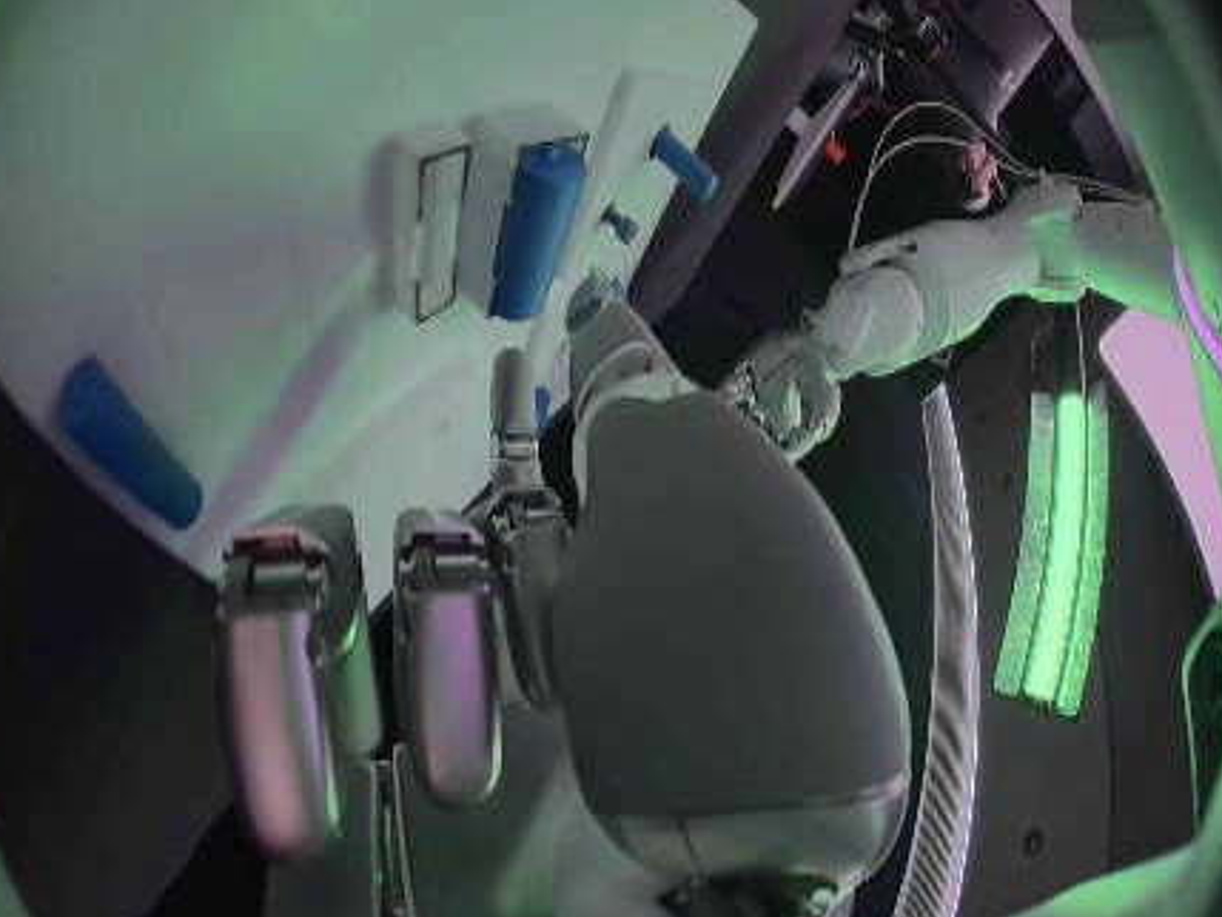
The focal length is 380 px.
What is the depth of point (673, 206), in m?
0.320
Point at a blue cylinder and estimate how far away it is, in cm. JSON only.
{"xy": [548, 180], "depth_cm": 11.4}
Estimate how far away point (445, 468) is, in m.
0.275
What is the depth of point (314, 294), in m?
0.096
